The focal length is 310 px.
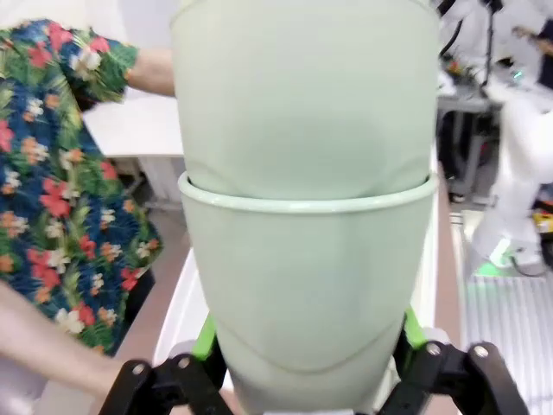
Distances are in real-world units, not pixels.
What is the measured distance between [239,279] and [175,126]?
1288 millimetres

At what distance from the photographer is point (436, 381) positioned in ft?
0.27

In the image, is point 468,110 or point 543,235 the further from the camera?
point 468,110

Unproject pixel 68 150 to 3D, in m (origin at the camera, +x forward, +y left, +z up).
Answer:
(0.507, 0.405, 0.121)

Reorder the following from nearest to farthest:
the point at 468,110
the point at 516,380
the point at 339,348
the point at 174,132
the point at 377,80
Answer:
the point at 377,80 < the point at 339,348 < the point at 516,380 < the point at 174,132 < the point at 468,110

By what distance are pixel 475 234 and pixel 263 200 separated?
847mm

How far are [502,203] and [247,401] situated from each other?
2.397 ft

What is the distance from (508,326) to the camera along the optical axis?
1.815 ft

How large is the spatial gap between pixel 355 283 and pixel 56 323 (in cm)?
60.9

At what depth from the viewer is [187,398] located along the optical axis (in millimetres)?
81

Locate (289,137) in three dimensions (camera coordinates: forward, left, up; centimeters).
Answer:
(6.5, -0.2, 1.6)

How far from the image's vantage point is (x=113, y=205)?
63.5cm

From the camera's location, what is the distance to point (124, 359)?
0.49 meters

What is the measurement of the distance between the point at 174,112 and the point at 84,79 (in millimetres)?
914

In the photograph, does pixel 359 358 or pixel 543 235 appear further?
pixel 543 235

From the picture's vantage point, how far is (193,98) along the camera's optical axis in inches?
2.80

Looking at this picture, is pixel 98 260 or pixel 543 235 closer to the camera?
pixel 98 260

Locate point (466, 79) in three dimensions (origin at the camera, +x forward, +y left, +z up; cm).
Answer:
(169.8, -125.5, 88.8)

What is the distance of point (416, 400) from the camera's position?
0.07m

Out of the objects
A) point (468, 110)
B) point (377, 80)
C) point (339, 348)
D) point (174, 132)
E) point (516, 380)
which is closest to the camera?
point (377, 80)

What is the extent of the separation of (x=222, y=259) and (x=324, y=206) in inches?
1.24

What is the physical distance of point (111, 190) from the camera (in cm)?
62.5

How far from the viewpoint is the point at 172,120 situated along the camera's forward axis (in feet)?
4.25
